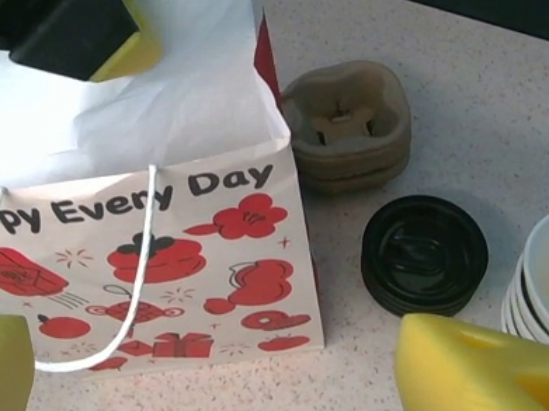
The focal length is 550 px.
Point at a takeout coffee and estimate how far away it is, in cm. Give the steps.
Position in the image: (424, 254)
Opposite edges: (361, 255), (489, 255)
Size in pixels = 489 - 361 = 128 px
Physical size ≈ 9.2 cm
Distance from the camera = focal length * physical size / size in pixels = 550 * 9.2 / 128 = 39.5 cm
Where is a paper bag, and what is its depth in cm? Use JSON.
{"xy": [174, 216], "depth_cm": 28.9}
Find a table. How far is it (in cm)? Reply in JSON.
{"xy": [441, 62], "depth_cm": 61.1}
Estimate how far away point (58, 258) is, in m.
0.310
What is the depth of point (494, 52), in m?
0.602
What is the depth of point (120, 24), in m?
0.242
